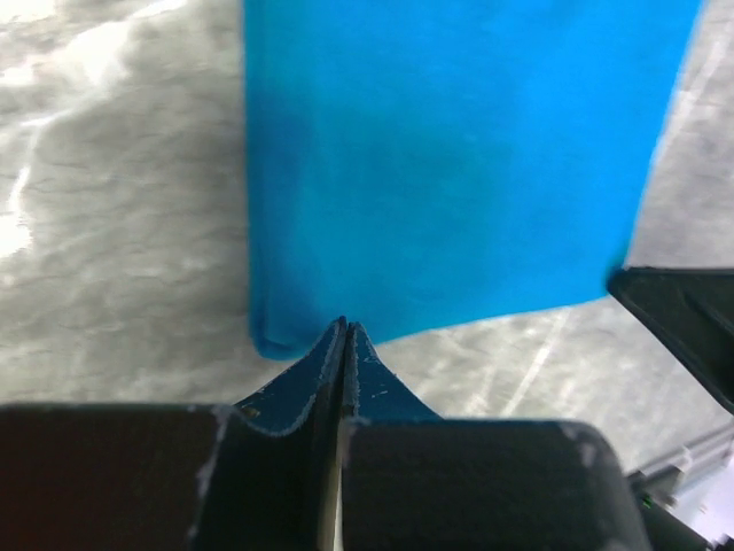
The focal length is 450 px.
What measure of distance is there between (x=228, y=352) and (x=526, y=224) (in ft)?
0.480

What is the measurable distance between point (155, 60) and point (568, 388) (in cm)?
29.9

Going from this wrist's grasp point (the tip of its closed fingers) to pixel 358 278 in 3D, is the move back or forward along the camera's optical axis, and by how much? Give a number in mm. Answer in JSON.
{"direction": "forward", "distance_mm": 27}

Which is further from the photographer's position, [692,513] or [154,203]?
[692,513]

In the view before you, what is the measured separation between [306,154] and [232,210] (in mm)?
31

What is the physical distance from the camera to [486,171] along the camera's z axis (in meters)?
0.191

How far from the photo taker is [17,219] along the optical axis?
115 mm

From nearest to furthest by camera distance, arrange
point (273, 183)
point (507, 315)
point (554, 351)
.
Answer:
point (273, 183)
point (507, 315)
point (554, 351)

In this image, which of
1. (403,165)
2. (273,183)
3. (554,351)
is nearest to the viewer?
(273,183)

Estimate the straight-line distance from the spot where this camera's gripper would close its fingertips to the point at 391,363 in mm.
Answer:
62

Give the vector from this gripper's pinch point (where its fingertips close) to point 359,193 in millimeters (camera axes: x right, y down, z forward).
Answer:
(4, -49, 14)

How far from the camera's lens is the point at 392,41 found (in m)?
0.149

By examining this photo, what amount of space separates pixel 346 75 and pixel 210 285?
0.082 m

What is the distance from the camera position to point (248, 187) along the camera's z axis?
14.3 cm

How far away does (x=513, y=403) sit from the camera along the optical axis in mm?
273

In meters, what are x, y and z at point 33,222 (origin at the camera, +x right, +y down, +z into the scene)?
(-0.087, -0.015, 0.117)

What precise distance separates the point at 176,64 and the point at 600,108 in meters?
0.189

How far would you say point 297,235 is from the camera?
0.157 m

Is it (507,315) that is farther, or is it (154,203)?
(507,315)

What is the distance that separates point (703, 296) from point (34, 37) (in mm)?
263

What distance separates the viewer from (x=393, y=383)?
0.304ft

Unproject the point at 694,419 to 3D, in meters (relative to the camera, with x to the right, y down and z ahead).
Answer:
(0.359, 0.154, 0.484)

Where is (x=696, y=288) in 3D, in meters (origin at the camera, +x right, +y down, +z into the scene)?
(0.155, 0.005, 0.207)

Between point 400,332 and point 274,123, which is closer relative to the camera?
point 274,123

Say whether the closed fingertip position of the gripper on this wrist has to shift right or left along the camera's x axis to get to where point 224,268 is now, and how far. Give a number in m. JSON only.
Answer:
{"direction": "left", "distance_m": 0.041}

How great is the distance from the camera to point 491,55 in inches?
6.74

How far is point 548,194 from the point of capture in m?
0.214
